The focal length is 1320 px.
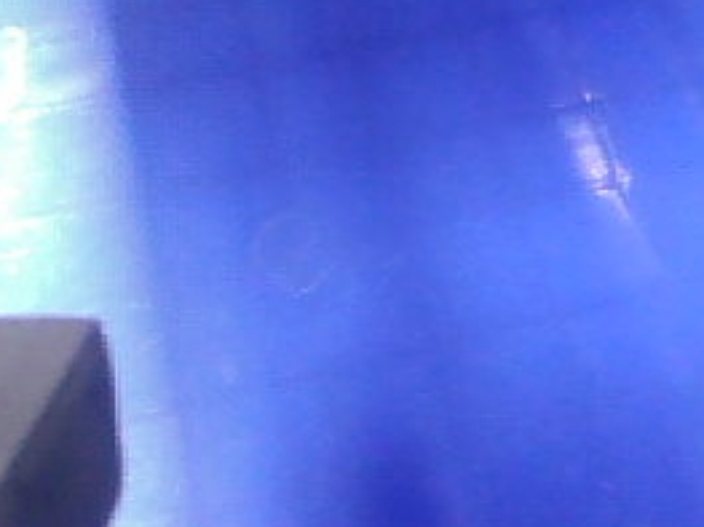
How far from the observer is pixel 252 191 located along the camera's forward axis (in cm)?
36.2

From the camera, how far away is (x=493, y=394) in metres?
0.33

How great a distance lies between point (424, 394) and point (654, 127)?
105 mm

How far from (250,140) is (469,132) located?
0.201ft

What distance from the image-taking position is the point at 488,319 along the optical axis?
34.2 centimetres

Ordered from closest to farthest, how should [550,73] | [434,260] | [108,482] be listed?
[108,482]
[434,260]
[550,73]

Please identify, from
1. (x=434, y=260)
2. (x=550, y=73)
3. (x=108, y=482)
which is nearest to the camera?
(x=108, y=482)

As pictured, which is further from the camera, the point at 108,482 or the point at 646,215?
the point at 646,215

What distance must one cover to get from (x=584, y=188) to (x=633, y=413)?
66 mm

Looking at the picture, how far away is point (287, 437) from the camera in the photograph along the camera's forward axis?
1.077 ft

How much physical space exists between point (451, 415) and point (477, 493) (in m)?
0.02

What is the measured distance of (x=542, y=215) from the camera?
1.167ft

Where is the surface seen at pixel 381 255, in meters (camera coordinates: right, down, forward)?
(0.008, -0.002, 0.351)

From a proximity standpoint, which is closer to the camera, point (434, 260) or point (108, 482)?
point (108, 482)

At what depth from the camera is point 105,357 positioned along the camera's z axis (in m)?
0.11

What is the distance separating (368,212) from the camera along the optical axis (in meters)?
0.36

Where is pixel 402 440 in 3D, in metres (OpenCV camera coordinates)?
(0.013, 0.043, 0.327)

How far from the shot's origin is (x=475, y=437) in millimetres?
327

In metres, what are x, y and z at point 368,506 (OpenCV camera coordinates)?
(0.004, 0.057, 0.320)

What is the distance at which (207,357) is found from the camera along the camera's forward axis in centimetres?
33.9

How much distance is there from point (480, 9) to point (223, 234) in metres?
0.10

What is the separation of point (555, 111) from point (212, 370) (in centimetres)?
12.1

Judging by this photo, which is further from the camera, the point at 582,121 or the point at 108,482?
the point at 582,121
